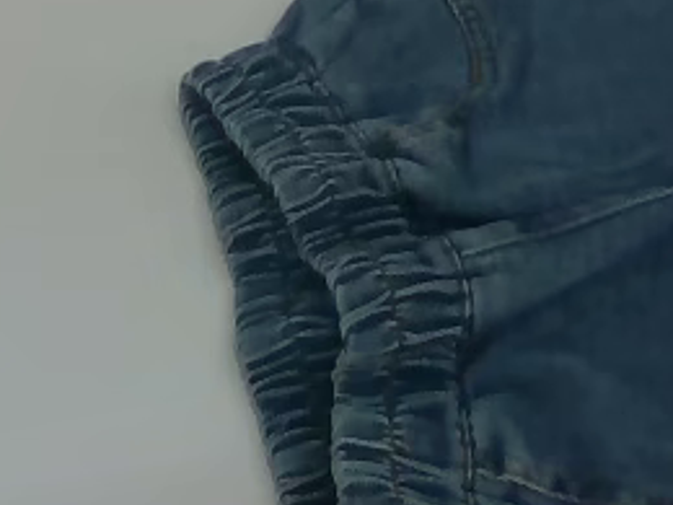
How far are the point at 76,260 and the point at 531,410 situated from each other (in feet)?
0.559

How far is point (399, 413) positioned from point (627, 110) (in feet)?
0.543

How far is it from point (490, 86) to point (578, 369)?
0.134 m

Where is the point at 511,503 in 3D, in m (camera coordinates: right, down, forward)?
(0.053, 0.076, 0.480)

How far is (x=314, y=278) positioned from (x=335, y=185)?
36mm

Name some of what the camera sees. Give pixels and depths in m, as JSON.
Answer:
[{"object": "ruffled waistband", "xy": [350, 332], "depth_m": 0.509}]

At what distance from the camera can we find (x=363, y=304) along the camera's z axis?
51.3cm

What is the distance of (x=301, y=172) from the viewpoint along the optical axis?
55.6cm

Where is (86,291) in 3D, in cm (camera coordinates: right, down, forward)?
(-8.7, 1.3, 55.0)

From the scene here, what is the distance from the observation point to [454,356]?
1.676 ft

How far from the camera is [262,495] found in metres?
0.500

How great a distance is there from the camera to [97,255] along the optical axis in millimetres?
561

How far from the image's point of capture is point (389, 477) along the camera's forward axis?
47.6cm

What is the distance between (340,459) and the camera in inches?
18.91

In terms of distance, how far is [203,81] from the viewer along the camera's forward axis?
1.960ft
